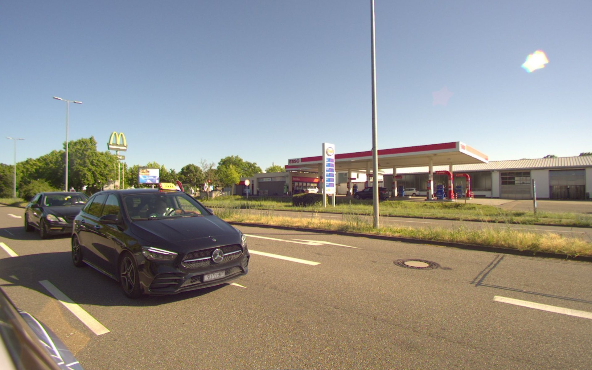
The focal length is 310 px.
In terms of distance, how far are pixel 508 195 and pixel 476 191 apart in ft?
14.2

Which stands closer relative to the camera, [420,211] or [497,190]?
[420,211]

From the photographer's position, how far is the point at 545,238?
6.98 m

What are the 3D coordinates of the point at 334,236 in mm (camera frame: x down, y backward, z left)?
(1589, -9629, -1334)

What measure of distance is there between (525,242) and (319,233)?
5452mm

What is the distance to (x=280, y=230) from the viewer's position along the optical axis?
36.1 feet

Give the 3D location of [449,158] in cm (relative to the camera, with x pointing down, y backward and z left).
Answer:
(-304, -3862, -1988)

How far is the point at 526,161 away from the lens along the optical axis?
170ft

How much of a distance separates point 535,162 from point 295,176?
128ft

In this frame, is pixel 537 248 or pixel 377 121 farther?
pixel 377 121

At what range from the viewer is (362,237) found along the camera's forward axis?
30.4 ft

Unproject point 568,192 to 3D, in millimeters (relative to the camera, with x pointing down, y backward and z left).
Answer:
(1151, -43469, -39098)

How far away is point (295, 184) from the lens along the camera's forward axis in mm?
56682

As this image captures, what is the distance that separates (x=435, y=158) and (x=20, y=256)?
38922mm

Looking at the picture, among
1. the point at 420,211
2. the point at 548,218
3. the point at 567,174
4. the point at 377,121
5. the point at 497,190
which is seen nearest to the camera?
the point at 377,121

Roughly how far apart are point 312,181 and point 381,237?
51435mm

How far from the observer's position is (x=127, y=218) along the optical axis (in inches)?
183

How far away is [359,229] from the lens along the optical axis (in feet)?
32.2

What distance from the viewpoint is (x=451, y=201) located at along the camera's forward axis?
34.0 m

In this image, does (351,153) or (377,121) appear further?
(351,153)

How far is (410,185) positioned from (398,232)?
51.6 meters

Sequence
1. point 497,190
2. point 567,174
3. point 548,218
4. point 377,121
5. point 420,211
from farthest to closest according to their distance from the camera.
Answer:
point 497,190 > point 567,174 > point 420,211 > point 548,218 > point 377,121

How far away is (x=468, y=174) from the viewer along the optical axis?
167 feet
